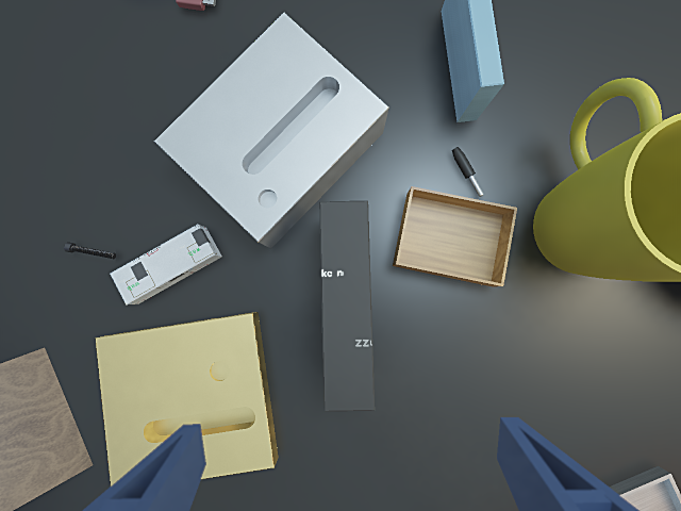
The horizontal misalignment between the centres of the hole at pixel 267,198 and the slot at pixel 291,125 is 0.054 m.
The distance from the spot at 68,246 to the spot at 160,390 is 0.134 m.
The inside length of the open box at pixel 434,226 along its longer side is 0.075 m.
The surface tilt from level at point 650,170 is 86°.
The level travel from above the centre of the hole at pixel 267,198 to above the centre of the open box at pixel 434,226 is 0.137 m.
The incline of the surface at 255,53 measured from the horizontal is 0°.
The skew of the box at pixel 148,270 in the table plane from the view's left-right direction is 30°.
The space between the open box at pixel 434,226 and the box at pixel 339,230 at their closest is 0.021 m.
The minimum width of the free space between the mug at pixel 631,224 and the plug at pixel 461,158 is 0.043 m.
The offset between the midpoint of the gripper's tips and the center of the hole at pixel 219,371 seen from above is 0.097 m.
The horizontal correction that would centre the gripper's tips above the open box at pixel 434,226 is 0.111 m.
